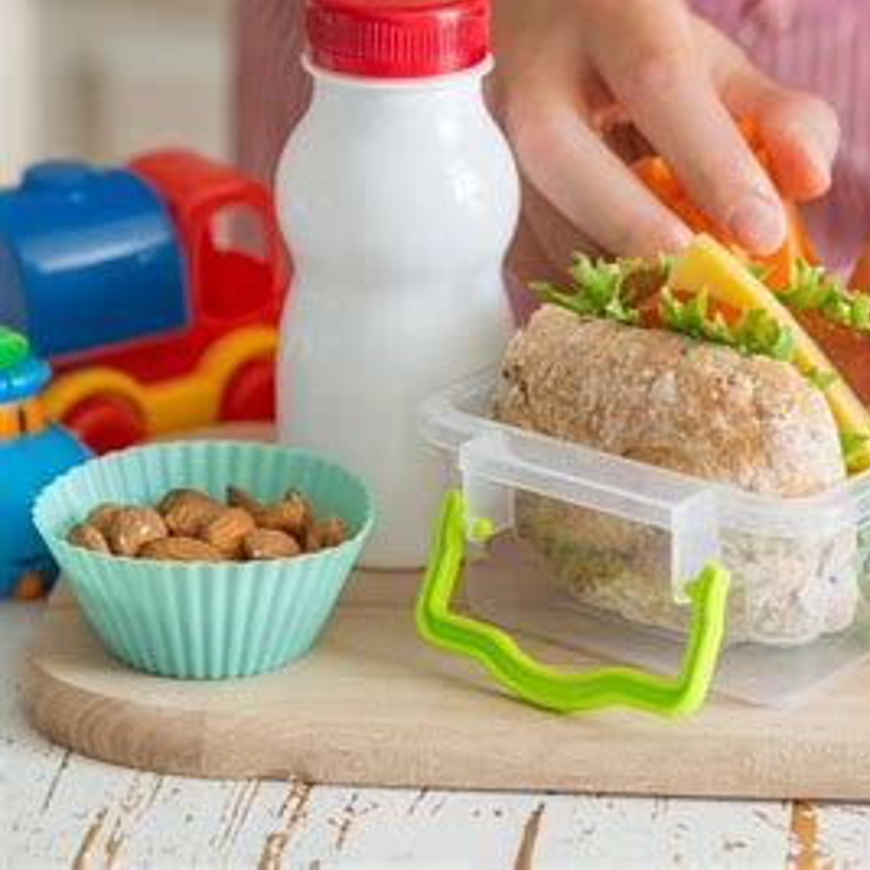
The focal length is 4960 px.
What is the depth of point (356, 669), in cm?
111.7
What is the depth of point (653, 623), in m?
1.116
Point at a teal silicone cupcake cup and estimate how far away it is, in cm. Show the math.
Pixel: (203, 591)
Opposite edges: (53, 555), (353, 562)
Span in pixels = sqrt((353 - 53)^2 + (562 - 555)^2) = 300 px
Physical span: about 6.7 cm
Distance = focal length * physical span / span in pixels = 4960 * 6.7 / 300 = 110.8 cm
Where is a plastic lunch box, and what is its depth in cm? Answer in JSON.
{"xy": [725, 555], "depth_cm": 109.1}
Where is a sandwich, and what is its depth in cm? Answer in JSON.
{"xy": [725, 425], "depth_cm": 109.0}
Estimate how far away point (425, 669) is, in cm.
111.7
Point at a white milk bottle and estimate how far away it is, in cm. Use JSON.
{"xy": [389, 236], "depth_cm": 114.8}
